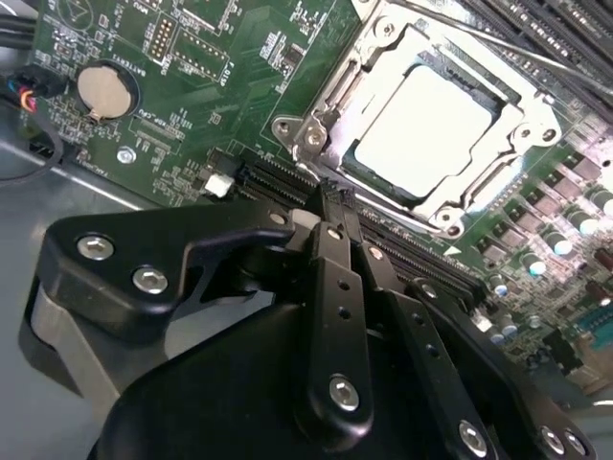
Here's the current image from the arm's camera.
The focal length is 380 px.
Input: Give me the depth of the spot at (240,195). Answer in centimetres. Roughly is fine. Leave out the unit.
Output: 17
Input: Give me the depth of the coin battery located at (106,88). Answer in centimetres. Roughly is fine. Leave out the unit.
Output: 14
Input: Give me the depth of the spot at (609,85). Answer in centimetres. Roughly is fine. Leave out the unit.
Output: 14
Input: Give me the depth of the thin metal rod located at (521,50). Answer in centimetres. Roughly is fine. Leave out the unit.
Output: 14
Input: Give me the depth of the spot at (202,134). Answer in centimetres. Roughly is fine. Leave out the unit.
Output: 16
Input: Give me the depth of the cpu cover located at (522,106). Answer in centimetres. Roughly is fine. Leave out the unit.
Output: 15
